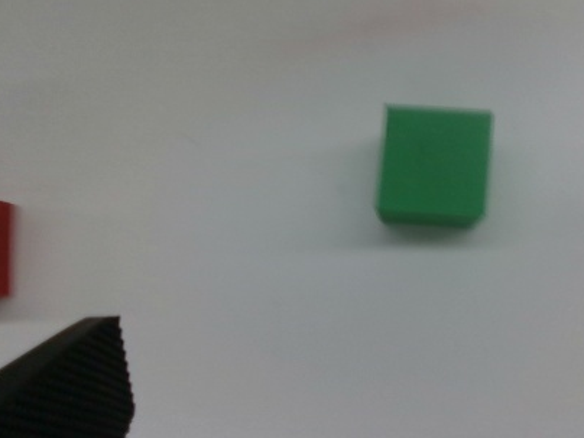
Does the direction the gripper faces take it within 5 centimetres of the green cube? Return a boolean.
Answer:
true
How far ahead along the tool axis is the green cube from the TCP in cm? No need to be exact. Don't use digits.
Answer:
eighteen centimetres
